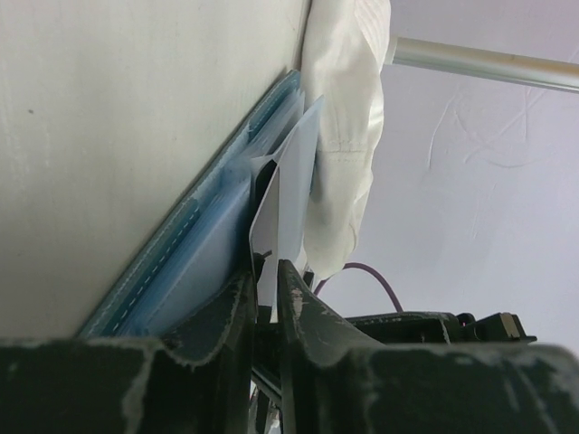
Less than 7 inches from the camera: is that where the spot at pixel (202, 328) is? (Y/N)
Y
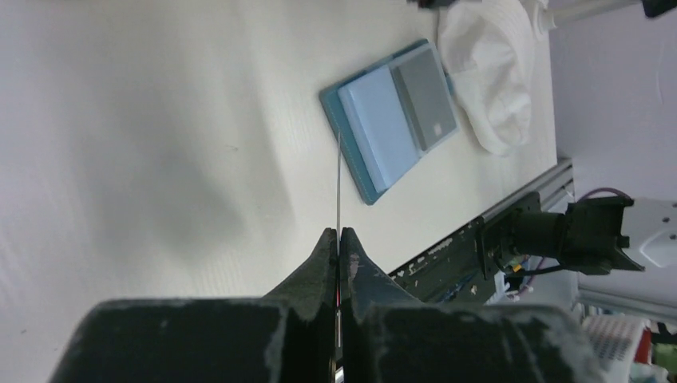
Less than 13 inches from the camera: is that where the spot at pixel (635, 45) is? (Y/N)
N
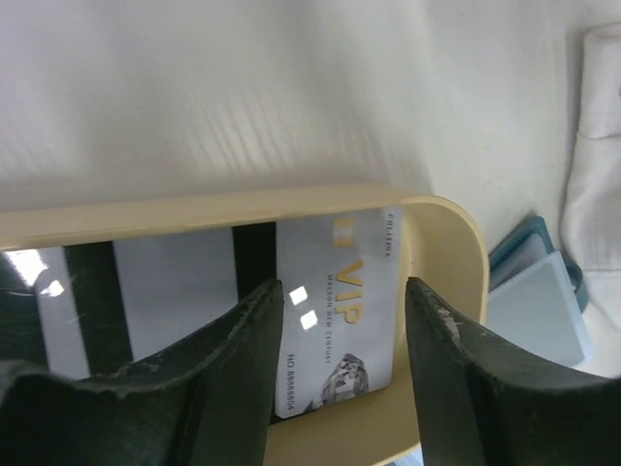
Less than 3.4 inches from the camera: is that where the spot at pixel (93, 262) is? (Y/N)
N
